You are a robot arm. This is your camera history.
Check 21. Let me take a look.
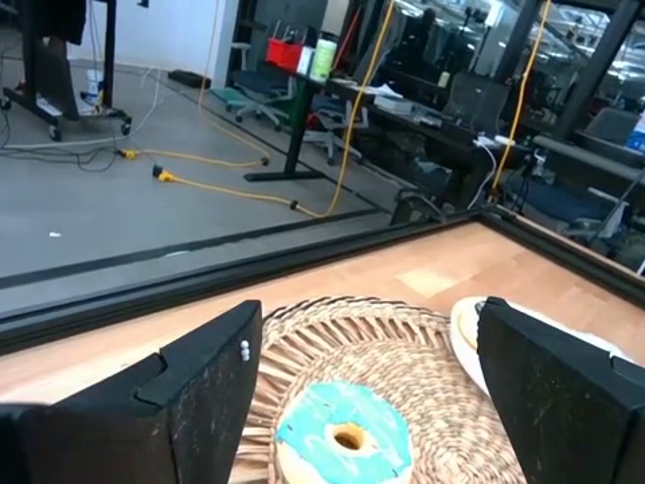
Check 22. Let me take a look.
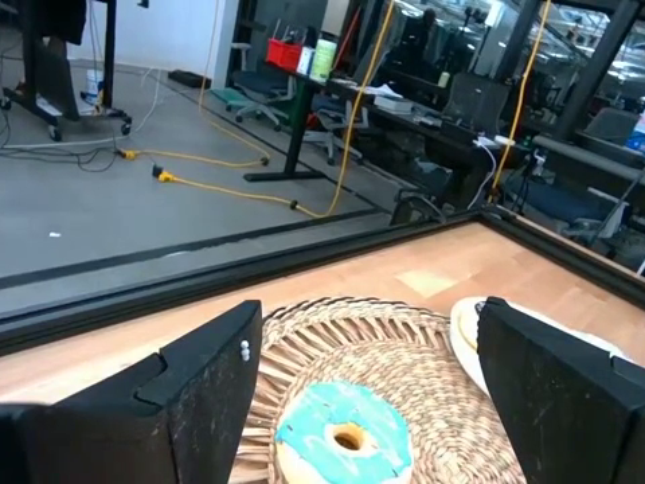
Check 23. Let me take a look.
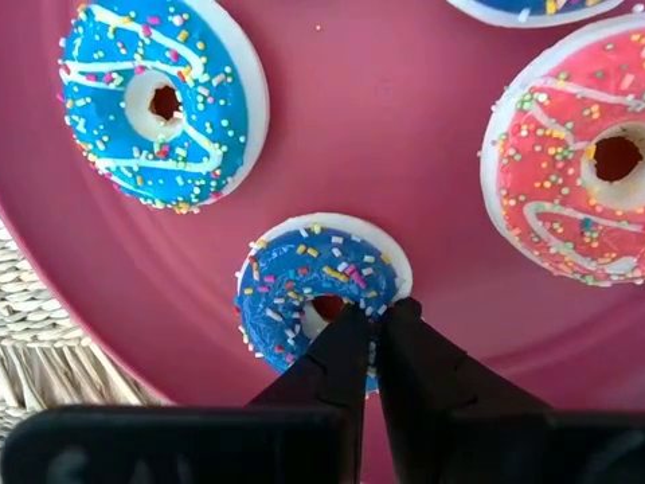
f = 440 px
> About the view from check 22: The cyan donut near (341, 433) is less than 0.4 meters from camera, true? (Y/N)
Y
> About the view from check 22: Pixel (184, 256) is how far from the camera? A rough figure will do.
1.87 meters
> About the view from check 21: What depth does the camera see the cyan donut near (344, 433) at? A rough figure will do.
0.25 meters
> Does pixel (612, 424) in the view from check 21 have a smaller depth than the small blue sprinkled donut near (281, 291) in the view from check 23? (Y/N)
Y
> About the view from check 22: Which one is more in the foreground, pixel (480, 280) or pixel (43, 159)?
pixel (480, 280)
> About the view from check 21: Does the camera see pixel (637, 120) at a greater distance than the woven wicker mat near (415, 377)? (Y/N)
Y
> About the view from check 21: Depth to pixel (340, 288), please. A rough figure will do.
0.46 meters
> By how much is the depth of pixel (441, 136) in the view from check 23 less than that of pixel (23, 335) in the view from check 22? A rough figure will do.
0.20 meters
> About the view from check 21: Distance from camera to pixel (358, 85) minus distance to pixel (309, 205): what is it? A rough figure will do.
-0.40 meters
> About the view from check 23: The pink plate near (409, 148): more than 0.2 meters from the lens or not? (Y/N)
N
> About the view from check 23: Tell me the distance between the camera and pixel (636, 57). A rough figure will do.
0.07 meters
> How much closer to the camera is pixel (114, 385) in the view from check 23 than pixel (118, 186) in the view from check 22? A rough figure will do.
2.12 meters
